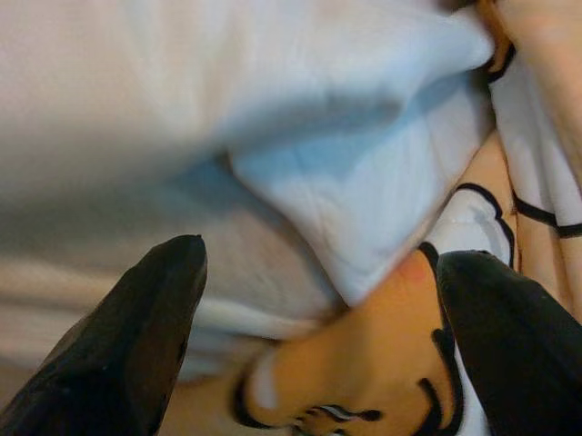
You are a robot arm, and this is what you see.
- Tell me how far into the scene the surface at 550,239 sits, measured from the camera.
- 17.5 centimeters
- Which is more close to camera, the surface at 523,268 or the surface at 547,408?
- the surface at 547,408
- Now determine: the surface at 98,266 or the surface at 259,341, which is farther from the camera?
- the surface at 259,341
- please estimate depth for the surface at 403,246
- 16.8 centimeters
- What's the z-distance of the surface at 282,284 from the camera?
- 16.2 centimeters
